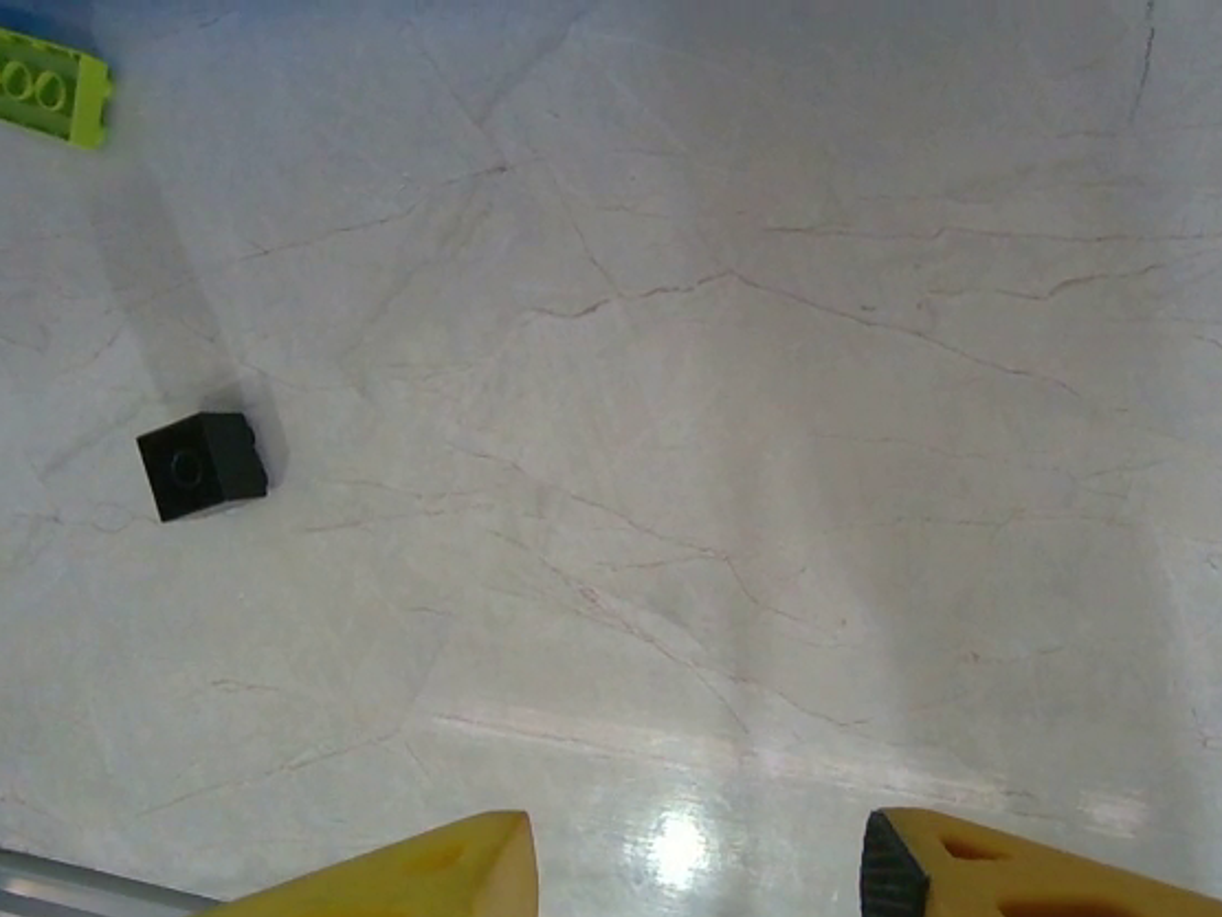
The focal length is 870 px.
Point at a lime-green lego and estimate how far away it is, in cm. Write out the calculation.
Location: (49, 86)
Edge pixels: (35, 128), (59, 46)
Span in pixels = √((59 − 35)² + (128 − 46)²) = 85 px
Actual span ≈ 3.0 cm
Depth = focal length × actual span / span in pixels = 870 × 3.0 / 85 = 30.7 cm
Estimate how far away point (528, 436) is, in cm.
28.4
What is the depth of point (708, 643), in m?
0.275
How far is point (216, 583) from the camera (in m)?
0.328
